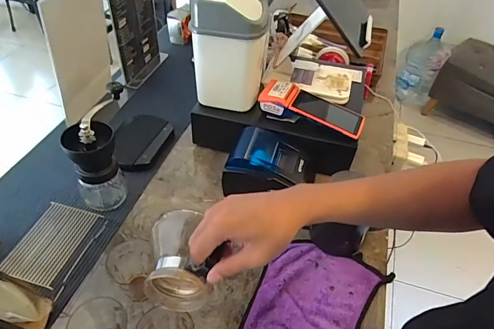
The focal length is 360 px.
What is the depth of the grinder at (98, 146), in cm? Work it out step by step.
Endpoints: (109, 83), (113, 210)
True span ~ 24.6 cm
Span in the image = sqrt((113 - 109)**2 + (210 - 83)**2) = 127 px
Depth = focal length * true span / span in the image = 360 * 24.6 / 127 = 69.7 cm
